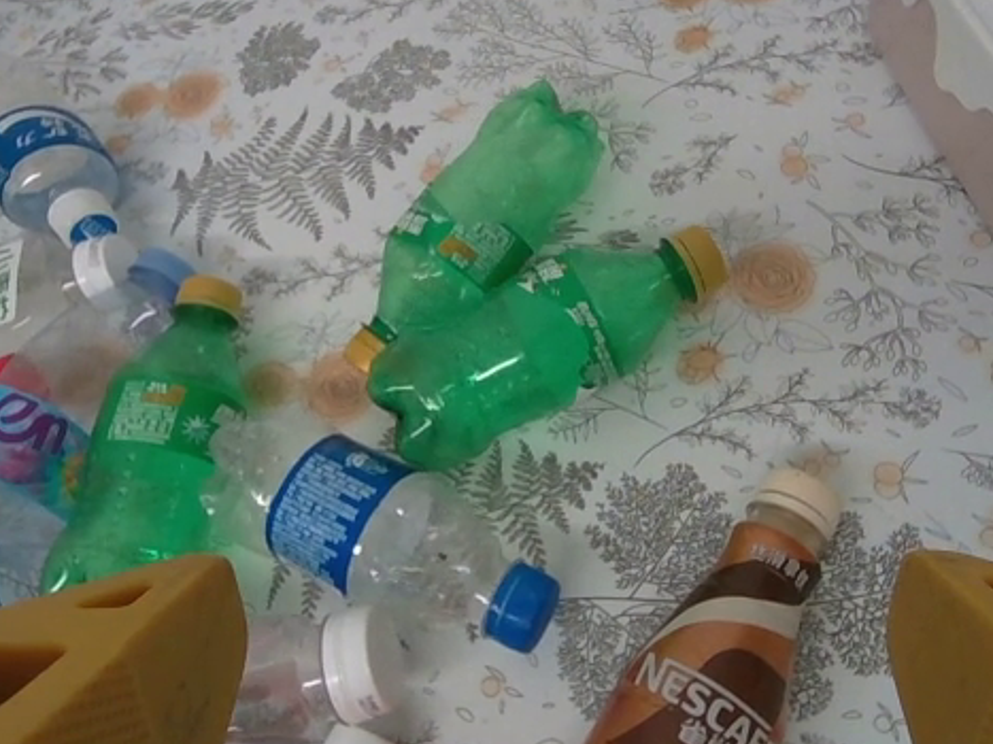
how far up or down should you move the gripper, in its own frame, to line up on the brown bottle located at 689,728? Round it.
17 cm down.

How far is the brown bottle located at 689,728 laterally from where the fingertips are? Round it.
4 cm to the right.

how far do the fingers have to go forward to get to the brown bottle located at 689,728
Round it.
10 cm.

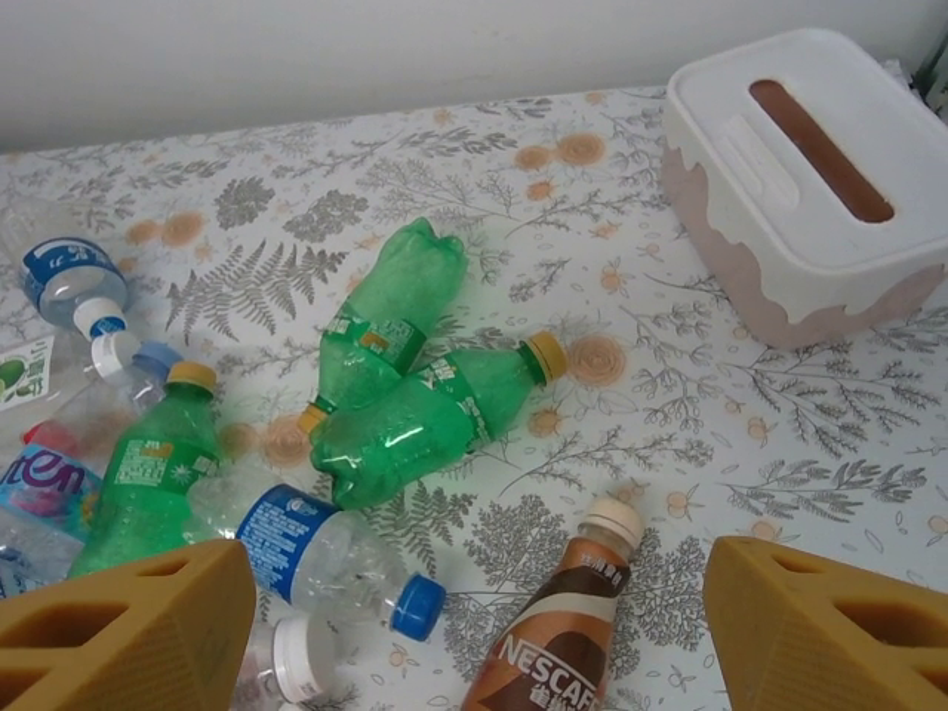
how far up or down should you move the gripper, in its own frame, to line up on the brown bottle located at 548,662? Round it.
17 cm down.

How far is the brown bottle located at 548,662 laterally from where the fingertips are? Round it.
3 cm to the right.

how far do the fingers have to go forward to get to the brown bottle located at 548,662
Round it.
10 cm.

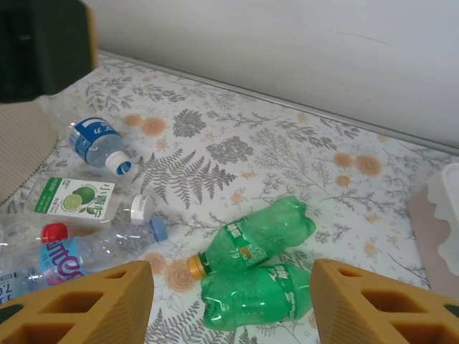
How far is the bottle located at 257,236 laterally from where the fingertips are? Round it.
3 cm to the right.

how far do the fingers have to go forward to get to the bottle located at 257,236
Round it.
19 cm.

